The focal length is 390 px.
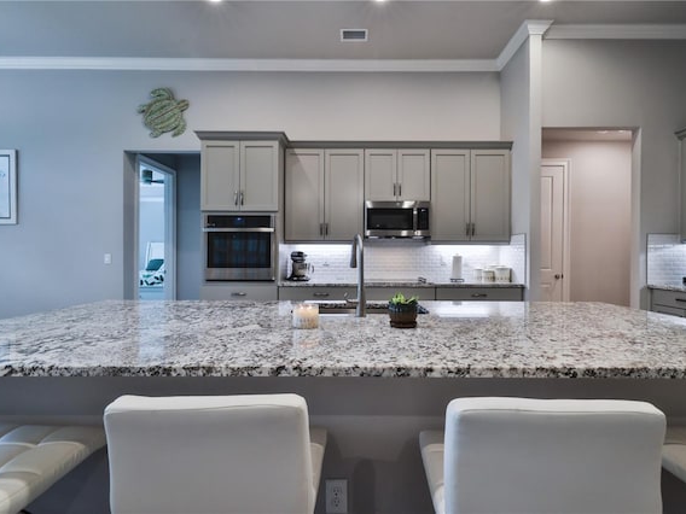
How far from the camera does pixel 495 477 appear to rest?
788mm

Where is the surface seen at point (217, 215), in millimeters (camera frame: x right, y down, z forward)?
(-1204, -405, 3812)

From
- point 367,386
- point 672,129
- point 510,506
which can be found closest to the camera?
point 510,506

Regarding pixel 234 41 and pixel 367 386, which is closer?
pixel 367 386

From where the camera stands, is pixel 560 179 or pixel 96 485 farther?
pixel 560 179

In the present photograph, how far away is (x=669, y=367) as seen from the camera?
95cm

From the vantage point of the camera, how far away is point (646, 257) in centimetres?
352

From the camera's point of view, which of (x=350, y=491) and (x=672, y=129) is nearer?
(x=350, y=491)

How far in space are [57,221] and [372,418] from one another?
4492mm

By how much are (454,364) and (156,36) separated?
4.21m

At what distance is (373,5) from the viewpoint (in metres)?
3.21

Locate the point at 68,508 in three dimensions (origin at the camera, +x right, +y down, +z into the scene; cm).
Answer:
(-99, 91, 144)

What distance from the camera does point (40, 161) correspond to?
14.2 feet

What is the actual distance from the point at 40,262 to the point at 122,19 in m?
2.67

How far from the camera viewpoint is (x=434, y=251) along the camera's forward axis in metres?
4.33

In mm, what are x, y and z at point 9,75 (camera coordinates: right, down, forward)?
(-3597, -1964, 4317)

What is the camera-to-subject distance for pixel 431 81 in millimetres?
4238

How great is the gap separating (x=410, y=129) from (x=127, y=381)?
12.3 feet

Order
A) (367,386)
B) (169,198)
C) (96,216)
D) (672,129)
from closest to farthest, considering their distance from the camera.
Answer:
(367,386), (672,129), (96,216), (169,198)

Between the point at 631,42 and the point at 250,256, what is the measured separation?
13.4 feet

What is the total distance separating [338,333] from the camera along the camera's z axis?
1.38 metres

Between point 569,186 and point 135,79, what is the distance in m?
5.22

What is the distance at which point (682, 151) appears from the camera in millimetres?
3473
